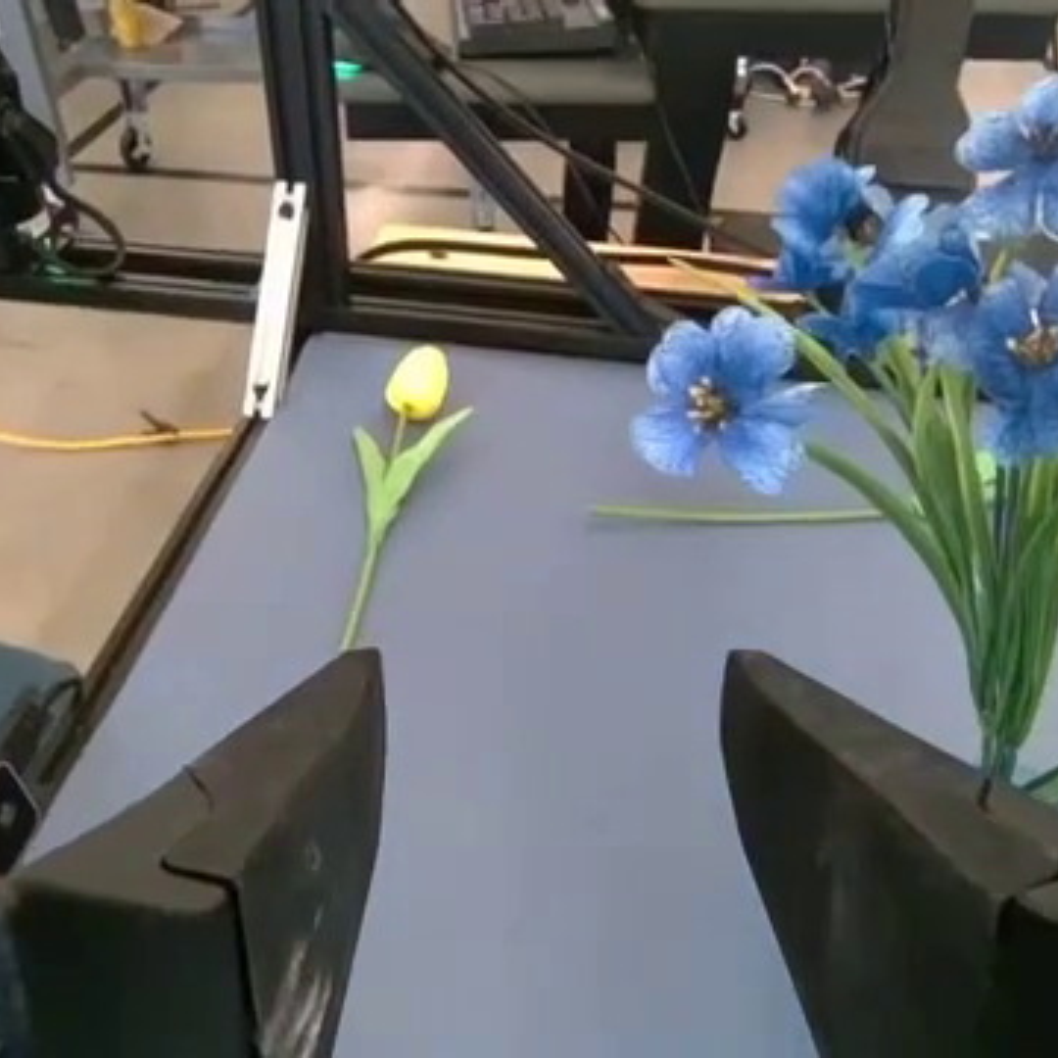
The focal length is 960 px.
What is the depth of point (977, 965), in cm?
6.1
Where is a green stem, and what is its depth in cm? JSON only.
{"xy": [609, 509], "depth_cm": 53.8}
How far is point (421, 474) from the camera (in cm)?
55.9
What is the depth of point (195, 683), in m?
0.45
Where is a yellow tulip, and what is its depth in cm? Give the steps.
Position in the image: (418, 380)
Endpoints: (402, 418), (438, 347)
Apparent size = √((438 - 402)² + (418 - 347)²) = 80 px
True size ≈ 5.2 cm
Distance from the camera = focal length × true size / apparent size = 960 × 5.2 / 80 = 62.4 cm
